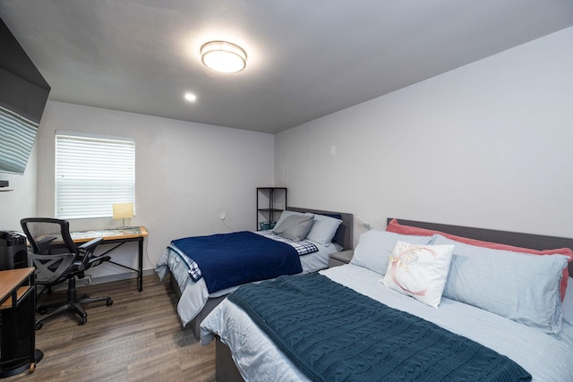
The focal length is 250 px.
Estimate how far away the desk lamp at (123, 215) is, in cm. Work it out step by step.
Edges: (123, 202), (123, 227)
Physical size ≈ 33.7 cm
Apparent size = 227 - 202 = 25 px
Depth = focal length * physical size / apparent size = 250 * 33.7 / 25 = 337.0 cm
